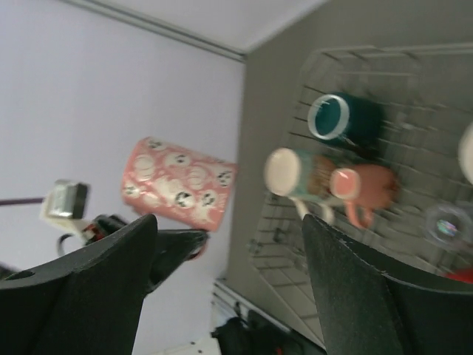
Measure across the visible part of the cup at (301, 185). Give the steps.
Actual size ≈ 10.1 cm
Endpoints: (297, 211), (308, 152)
Apparent size = sqrt((308 - 297)^2 + (211 - 152)^2) = 60 px
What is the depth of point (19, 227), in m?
0.671
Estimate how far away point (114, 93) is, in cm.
76.8
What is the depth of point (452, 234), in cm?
31.0
